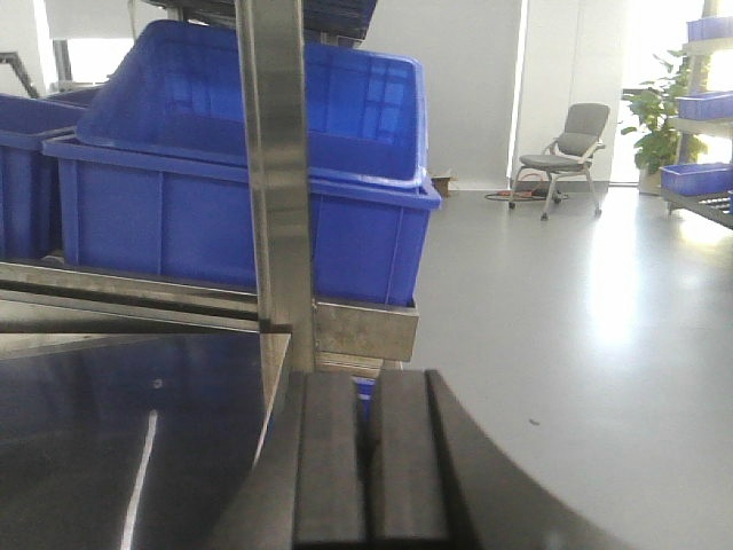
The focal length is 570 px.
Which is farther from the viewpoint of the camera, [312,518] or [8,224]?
[8,224]

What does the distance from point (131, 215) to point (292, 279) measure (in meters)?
0.217

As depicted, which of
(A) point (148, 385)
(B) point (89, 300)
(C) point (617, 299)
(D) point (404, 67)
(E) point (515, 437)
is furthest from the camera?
(C) point (617, 299)

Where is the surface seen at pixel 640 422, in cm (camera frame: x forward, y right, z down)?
(178.3, 85.9, 51.6)

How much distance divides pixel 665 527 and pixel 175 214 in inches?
54.34

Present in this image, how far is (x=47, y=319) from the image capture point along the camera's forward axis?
64.9 cm

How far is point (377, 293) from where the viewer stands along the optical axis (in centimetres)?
73.4

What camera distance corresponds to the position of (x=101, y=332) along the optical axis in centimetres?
66.1

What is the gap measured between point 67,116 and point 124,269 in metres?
0.411

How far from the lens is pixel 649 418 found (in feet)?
5.911

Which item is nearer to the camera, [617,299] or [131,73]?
[131,73]

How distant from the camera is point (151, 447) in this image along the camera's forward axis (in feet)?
1.457

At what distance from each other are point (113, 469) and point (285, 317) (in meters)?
0.272

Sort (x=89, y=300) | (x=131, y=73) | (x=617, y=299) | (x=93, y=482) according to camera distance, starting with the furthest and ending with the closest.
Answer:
(x=617, y=299) → (x=131, y=73) → (x=89, y=300) → (x=93, y=482)

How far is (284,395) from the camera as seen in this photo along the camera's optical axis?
547 millimetres

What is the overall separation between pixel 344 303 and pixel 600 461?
1256 millimetres

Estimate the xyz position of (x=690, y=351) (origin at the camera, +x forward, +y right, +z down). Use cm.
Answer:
(221.9, 126.2, 36.5)

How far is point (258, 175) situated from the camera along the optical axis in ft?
1.996

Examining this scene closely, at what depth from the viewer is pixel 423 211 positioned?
70.4cm

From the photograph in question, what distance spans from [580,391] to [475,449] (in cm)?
204.7

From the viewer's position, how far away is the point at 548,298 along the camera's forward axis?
107.65 inches

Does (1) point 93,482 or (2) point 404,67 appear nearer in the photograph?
(1) point 93,482

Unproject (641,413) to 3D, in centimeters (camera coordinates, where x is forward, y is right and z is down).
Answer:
(182.9, 88.5, 50.0)
